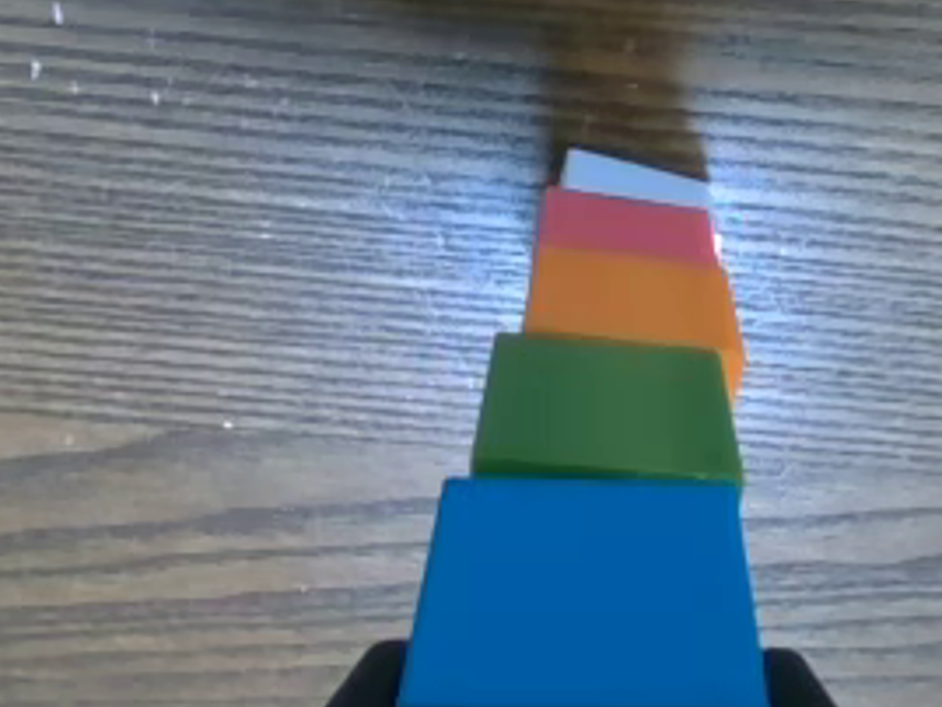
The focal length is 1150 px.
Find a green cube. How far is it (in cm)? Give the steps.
Location: (600, 411)
Edges: (486, 404), (731, 414)
Apparent span = sqrt((731 - 486)^2 + (414 - 404)^2) = 245 px
True span ≈ 2.4 cm
Distance from the camera = focal length * true span / apparent span = 1150 * 2.4 / 245 = 11.3 cm
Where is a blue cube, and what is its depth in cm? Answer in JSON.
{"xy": [586, 684], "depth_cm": 7.9}
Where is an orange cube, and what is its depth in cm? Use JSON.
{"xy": [607, 295], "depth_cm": 14.0}
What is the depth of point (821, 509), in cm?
23.2
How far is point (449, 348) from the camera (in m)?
0.217
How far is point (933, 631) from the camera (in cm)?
24.6
